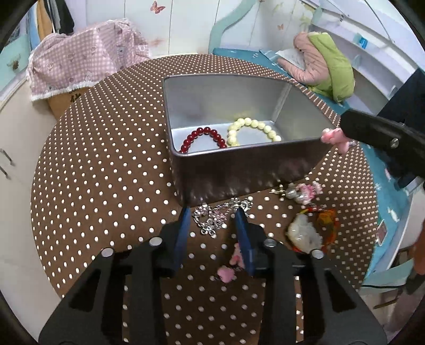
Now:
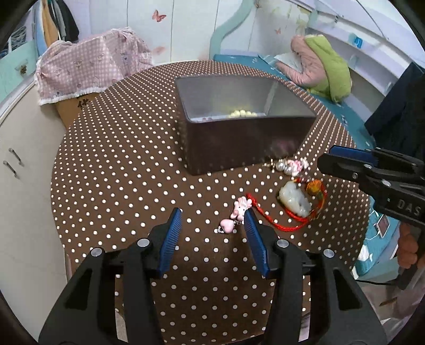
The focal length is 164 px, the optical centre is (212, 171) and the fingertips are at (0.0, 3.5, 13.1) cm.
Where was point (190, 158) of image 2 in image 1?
[180, 188]
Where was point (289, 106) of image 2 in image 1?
[302, 112]
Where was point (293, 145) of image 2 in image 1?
[306, 165]
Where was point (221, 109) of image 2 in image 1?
[220, 115]
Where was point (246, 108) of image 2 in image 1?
[252, 115]
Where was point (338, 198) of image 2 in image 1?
[348, 226]
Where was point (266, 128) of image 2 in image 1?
[275, 153]
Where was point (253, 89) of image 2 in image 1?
[260, 92]
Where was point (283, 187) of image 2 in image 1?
[292, 223]
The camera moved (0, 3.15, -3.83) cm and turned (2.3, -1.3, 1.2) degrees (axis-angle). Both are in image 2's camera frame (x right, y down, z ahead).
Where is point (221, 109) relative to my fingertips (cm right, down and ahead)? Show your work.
In image 1: (220, 115)
Lens distortion: too large to triangulate
Depth ~ 22.2 cm
Right of the camera ~ 1.3 cm
Down from the camera ~ -8.9 cm
Offset = (right, down, depth) - fingertips = (1.3, -8.9, 22.2) - (0.0, 3.5, 13.1) = (1.3, -12.4, 9.1) cm
Is that point where the fingertips would close? no
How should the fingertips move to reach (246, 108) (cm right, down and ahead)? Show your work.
In image 1: (252, 115)
Lens distortion: too large to triangulate
Depth ~ 23.1 cm
Right of the camera ~ 5.2 cm
Down from the camera ~ -9.5 cm
Offset = (right, down, depth) - fingertips = (5.2, -9.5, 23.1) - (0.0, 3.5, 13.1) = (5.2, -13.0, 10.0) cm
Is that point where the fingertips would close? no
